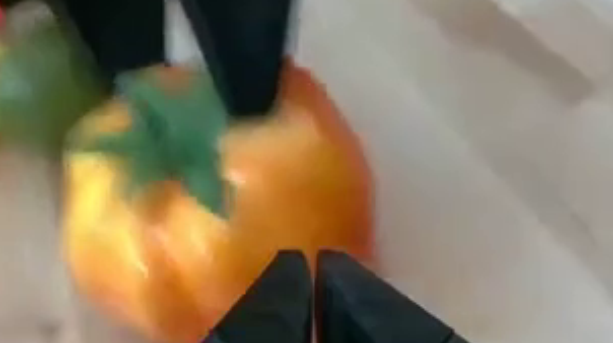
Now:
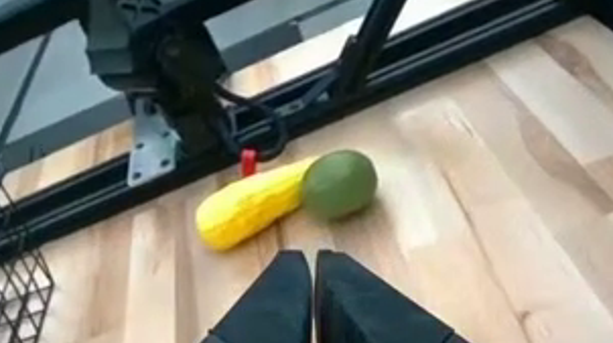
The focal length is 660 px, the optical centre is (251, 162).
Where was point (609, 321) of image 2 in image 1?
out of view
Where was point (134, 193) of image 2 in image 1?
out of view
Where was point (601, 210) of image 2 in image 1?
[565, 95]
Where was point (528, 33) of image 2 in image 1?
out of view
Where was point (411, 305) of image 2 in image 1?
on the gripper
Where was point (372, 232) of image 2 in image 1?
hidden
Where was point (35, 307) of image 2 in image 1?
out of view
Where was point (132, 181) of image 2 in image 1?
out of view
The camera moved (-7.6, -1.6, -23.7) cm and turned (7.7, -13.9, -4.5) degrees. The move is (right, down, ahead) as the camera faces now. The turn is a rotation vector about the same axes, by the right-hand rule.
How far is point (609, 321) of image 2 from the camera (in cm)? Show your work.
In image 1: out of view, so can't triangulate
Depth ≈ 35.3 cm
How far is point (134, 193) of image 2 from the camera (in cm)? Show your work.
In image 1: out of view, so can't triangulate
Depth ≈ 63.2 cm
